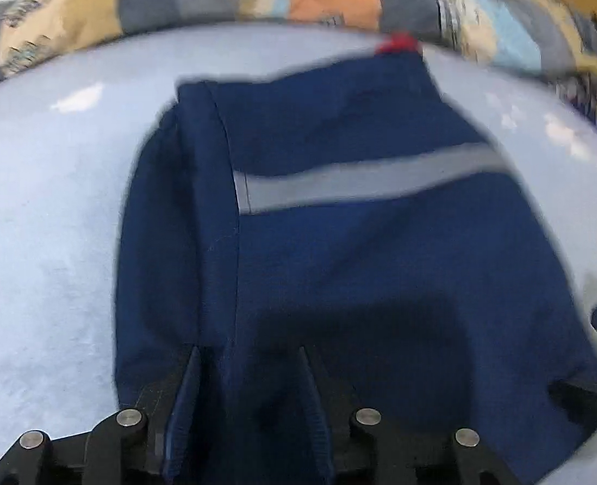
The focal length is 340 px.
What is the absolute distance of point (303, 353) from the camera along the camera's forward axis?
0.102 m

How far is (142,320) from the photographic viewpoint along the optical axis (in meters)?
0.118

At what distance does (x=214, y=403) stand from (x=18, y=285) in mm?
172

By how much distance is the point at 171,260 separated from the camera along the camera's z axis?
13.8 cm

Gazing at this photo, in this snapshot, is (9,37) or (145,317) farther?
(9,37)

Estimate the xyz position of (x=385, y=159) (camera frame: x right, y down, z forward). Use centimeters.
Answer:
(5.3, -5.0, 19.2)

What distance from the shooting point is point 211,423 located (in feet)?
0.329

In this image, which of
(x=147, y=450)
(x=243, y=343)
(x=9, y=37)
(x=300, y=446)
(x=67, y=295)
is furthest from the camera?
(x=9, y=37)

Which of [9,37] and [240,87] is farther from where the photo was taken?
[9,37]

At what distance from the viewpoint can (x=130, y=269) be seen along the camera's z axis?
0.131 metres

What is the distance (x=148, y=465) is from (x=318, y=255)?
10.9 centimetres

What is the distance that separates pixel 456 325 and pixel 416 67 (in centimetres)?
24.1

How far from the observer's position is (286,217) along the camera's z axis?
0.158 meters

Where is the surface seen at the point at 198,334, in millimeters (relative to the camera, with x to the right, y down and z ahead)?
(-38, 35, 121)

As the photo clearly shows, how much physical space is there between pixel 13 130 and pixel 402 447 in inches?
19.04

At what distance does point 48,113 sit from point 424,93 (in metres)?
0.427

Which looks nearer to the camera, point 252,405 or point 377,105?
point 252,405

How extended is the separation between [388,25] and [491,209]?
0.554 meters

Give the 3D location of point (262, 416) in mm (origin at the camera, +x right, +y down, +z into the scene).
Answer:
(-11, 60, 104)

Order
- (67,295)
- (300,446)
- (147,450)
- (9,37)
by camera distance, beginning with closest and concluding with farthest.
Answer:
(147,450) → (300,446) → (67,295) → (9,37)

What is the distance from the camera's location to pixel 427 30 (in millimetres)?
537

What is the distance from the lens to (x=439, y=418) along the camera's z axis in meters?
0.107

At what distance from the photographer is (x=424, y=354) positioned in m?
0.123
